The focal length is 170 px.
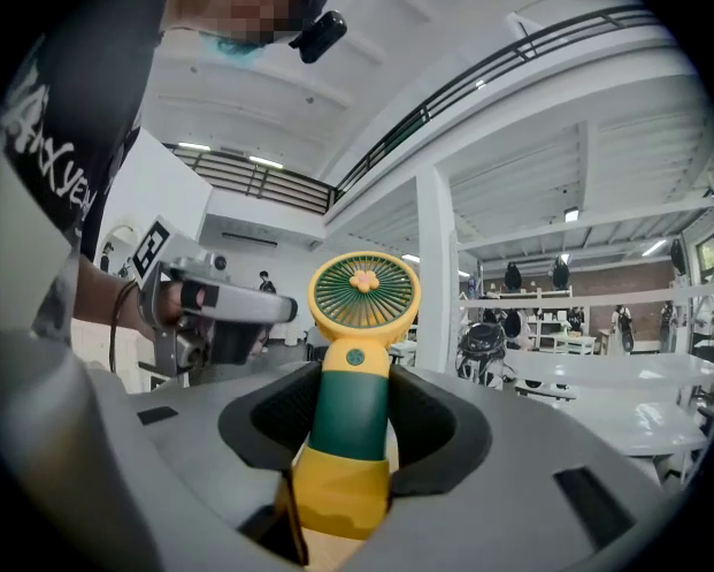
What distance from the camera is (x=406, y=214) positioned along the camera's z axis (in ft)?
8.933

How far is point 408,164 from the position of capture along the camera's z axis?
155.5 centimetres

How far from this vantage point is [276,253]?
13.703 ft

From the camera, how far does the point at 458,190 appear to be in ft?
6.210

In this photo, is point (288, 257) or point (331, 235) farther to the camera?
point (288, 257)

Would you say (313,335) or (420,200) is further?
(313,335)

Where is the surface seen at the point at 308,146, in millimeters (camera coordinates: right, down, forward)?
(-1499, -4334, 4479)

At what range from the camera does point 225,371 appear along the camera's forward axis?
2.049m

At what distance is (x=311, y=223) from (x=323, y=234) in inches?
13.18

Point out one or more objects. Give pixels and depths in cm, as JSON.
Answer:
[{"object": "fan", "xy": [360, 336], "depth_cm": 10.0}]

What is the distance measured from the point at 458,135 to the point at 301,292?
4374mm

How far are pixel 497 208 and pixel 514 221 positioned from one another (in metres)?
0.567

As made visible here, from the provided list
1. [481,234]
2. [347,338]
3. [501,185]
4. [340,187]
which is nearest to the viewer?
[347,338]

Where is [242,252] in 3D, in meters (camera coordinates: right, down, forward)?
(-2.743, -0.789, 3.694)

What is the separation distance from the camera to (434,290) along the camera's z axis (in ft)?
4.024

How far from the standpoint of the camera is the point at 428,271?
4.229ft

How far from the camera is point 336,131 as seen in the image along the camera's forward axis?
3.802 meters

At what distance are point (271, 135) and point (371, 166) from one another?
3.993m
